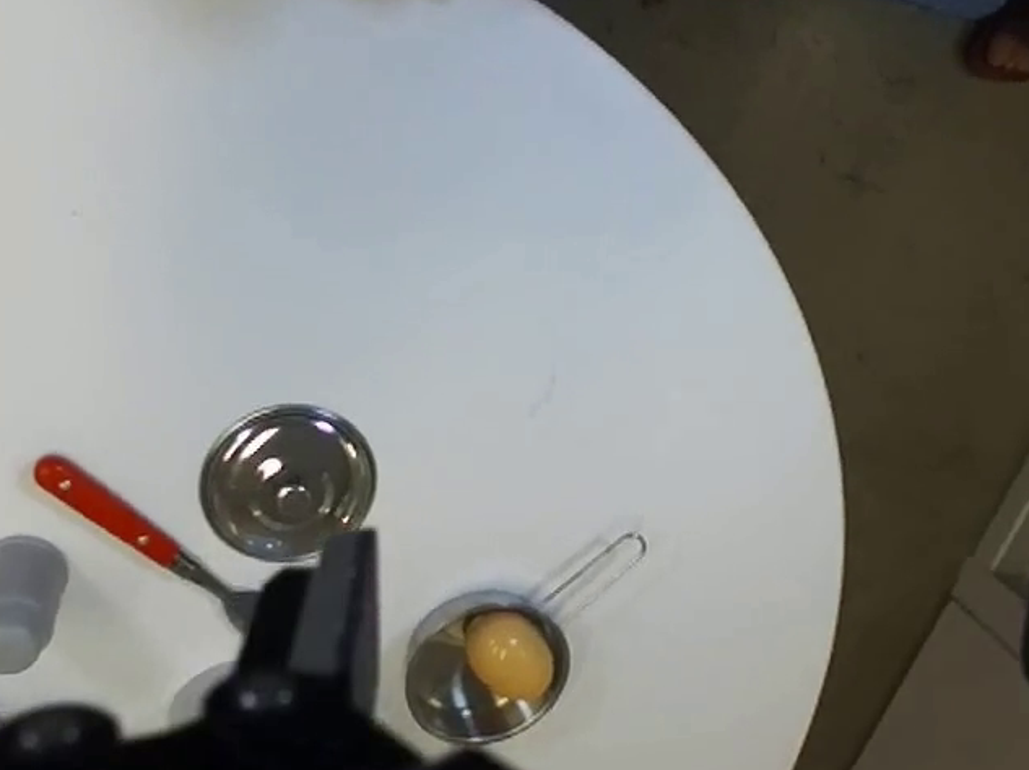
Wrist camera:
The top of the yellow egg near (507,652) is 1.4 inches above the table.
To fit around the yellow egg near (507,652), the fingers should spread 1.9 inches.
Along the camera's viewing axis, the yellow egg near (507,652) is 26.6 inches out.
